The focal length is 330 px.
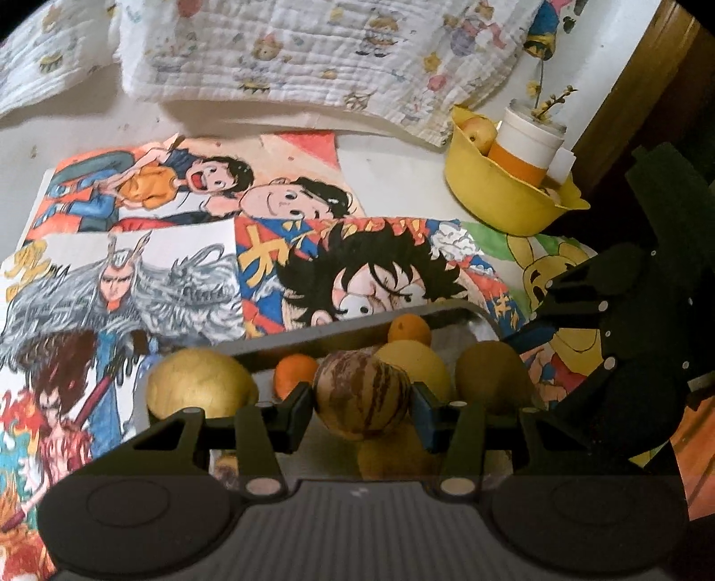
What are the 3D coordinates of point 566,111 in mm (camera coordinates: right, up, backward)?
(356, 344, -412)

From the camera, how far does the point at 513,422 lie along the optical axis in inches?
3.69

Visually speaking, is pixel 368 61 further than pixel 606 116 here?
No

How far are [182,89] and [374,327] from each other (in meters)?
0.289

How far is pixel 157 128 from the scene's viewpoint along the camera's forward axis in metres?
0.298

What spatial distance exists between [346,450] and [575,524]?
0.183 meters

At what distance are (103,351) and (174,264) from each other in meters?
0.096

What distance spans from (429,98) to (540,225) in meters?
0.217

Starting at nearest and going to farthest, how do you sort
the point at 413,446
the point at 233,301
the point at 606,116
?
1. the point at 413,446
2. the point at 233,301
3. the point at 606,116

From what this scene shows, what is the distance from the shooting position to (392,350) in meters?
0.213

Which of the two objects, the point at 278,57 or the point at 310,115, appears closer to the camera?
the point at 278,57

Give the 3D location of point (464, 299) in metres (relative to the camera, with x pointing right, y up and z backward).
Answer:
(0.104, 0.010, -0.321)

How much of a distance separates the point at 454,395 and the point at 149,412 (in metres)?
0.202

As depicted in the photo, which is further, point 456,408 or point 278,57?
point 278,57

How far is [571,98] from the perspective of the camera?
393 millimetres

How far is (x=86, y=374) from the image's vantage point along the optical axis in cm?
17.1

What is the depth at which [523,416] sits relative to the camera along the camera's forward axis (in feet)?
0.291

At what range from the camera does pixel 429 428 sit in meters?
0.110

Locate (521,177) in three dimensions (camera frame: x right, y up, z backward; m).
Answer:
(0.200, 0.165, -0.354)

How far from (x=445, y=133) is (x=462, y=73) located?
4.10 inches

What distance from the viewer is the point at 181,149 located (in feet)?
1.064

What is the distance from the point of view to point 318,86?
0.312m

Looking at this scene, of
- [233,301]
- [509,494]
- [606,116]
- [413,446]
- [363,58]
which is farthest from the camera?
[606,116]
